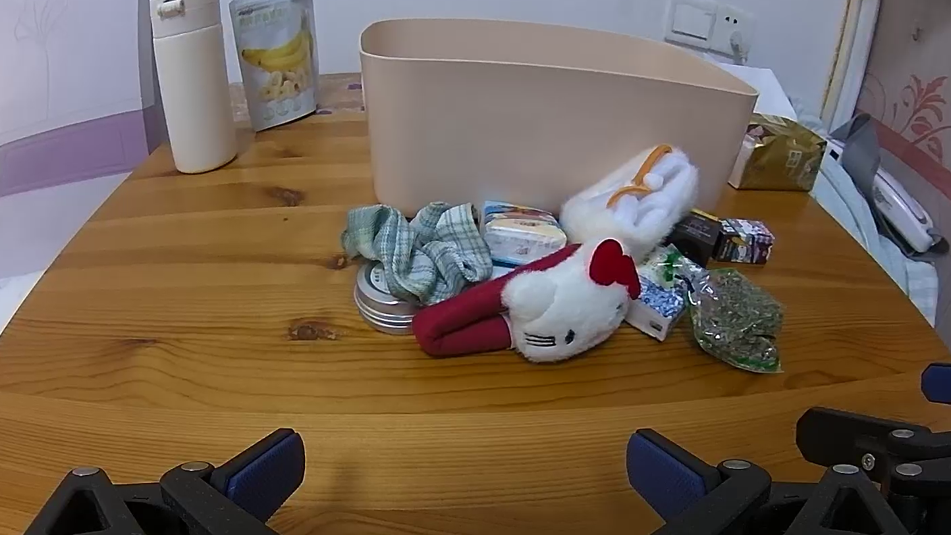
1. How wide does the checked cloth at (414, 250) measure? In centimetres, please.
7.9 centimetres wide.
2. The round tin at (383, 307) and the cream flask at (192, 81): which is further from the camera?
The cream flask, I'd say.
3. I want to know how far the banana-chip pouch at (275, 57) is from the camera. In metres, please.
It's about 0.457 metres away.
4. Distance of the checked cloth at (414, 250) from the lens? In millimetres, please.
Estimated at 251 millimetres.
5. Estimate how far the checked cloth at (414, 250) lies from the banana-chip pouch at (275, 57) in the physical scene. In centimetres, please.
36.1 centimetres or so.
